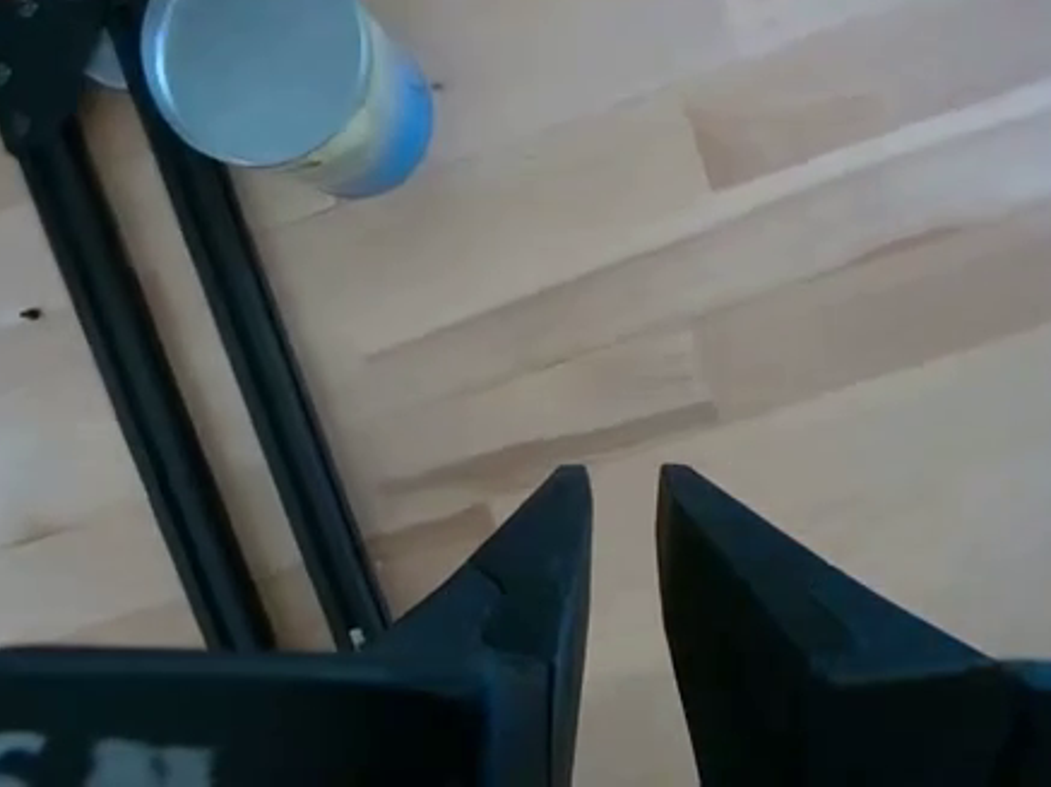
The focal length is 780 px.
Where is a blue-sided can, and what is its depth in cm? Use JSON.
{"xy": [289, 90], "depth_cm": 23.2}
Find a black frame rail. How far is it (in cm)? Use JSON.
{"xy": [34, 27], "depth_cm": 30.5}
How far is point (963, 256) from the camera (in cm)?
31.8
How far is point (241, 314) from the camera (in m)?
0.321
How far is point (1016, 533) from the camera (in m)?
0.328
